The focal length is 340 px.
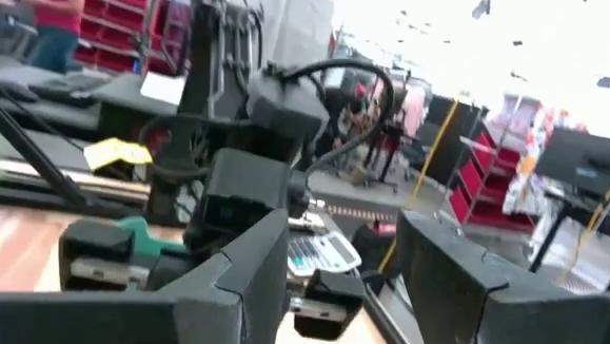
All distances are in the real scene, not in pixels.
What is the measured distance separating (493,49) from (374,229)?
11.572 feet

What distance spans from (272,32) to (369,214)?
218.6cm

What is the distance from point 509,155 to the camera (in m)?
3.52

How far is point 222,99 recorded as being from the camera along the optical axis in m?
0.35

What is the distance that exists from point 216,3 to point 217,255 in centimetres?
43.2

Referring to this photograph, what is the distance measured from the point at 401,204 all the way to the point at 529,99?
183.5cm

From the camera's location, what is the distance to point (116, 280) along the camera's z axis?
18.9 centimetres

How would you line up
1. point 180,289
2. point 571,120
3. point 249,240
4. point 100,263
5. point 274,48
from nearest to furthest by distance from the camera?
point 180,289 → point 249,240 → point 100,263 → point 274,48 → point 571,120

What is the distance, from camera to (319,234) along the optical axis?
0.78 m

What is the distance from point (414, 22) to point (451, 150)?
86.90 inches

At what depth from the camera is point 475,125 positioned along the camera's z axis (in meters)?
3.68

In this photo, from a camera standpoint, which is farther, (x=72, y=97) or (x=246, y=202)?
(x=72, y=97)

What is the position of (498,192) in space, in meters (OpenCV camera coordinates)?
(2.072, 0.220, 3.624)

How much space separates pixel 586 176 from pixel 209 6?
9.207 ft

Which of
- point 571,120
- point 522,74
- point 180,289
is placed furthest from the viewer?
point 522,74

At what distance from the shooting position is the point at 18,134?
0.54 m

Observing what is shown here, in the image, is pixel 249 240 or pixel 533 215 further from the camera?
pixel 533 215

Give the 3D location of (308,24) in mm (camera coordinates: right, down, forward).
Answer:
(20, -941, 2176)

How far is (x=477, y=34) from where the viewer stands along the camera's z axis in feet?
14.79

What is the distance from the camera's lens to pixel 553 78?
12.663 feet

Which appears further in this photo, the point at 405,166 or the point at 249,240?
the point at 405,166

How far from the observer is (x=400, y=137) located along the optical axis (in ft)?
16.01

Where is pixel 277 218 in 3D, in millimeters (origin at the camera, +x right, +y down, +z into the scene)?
(-8, 13, 98)
